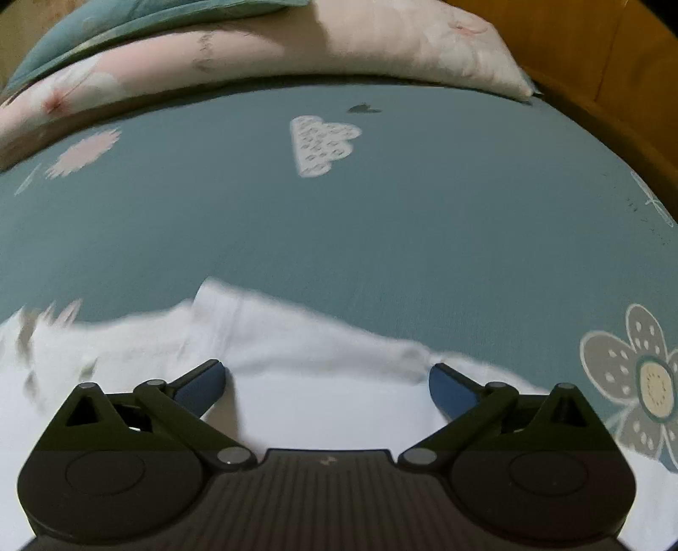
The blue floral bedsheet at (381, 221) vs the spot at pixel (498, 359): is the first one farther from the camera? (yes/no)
yes
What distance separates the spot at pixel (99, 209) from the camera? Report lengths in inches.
9.6 in
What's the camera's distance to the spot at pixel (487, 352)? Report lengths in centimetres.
15.3 cm
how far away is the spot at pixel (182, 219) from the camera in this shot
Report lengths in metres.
0.222 m
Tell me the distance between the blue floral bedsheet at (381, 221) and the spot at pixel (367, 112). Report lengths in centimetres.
20.9 cm
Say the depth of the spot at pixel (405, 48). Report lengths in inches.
15.3 in
